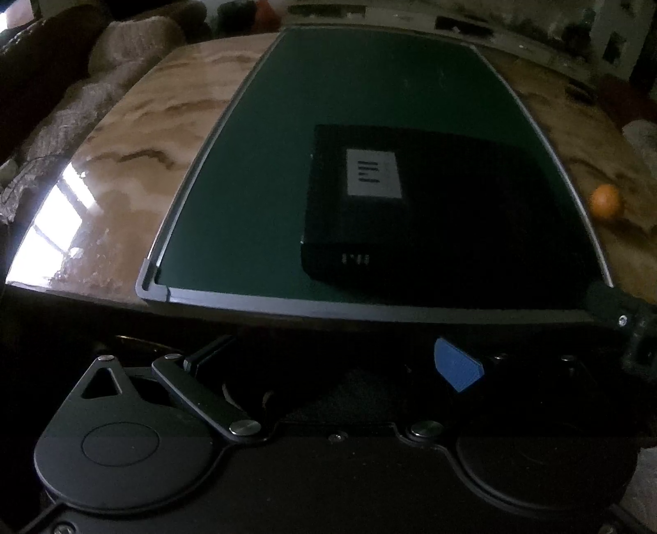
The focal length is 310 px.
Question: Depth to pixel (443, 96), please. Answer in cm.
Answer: 47.3 centimeters

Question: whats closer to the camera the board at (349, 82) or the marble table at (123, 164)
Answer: The marble table

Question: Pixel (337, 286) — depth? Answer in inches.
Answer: 10.8 inches

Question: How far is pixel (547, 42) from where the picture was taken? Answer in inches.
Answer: 51.5 inches

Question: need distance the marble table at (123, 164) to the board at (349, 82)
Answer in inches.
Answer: 16.2 inches

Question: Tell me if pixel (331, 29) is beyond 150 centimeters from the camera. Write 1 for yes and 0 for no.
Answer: 0

